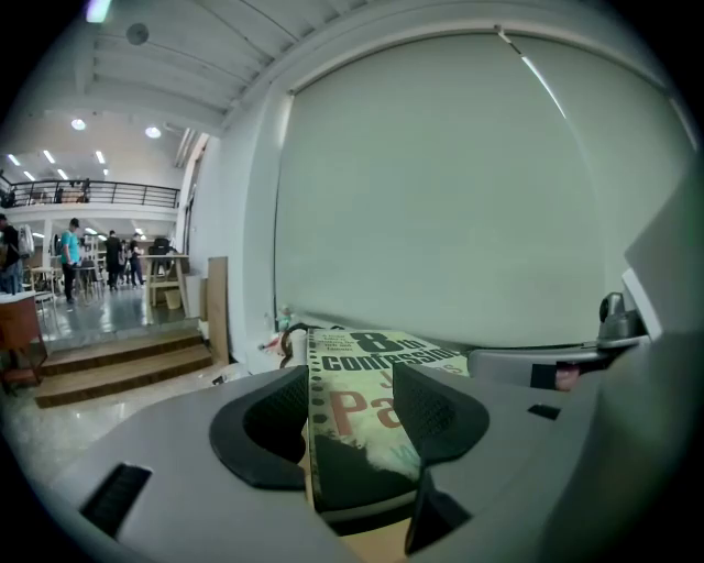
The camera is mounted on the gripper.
- Could you estimate how much farther the point at (x=231, y=359) is from the camera than the point at (x=304, y=317) (meters)? Answer in JSON.
- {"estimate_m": 0.248}
- Given 0.4 metres, is the point at (x=492, y=326) nearer the camera than that? Answer in JSON.
- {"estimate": false}
- Depth comparison between the point at (x=231, y=337) and the point at (x=329, y=197): which is farther? Answer in JSON.
- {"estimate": "point at (x=231, y=337)"}
- The point at (x=266, y=263) or the point at (x=314, y=240): which one is farther away from the camera? Answer in JSON.
- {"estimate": "point at (x=266, y=263)"}
- dist the point at (x=492, y=326) to the point at (x=304, y=317) (meters)? Answer in JSON.
- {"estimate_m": 0.943}
- Work out how far the point at (x=329, y=197) is from the point at (x=231, y=359). (Unit: meters) Answer in JSON.
- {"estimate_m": 1.561}
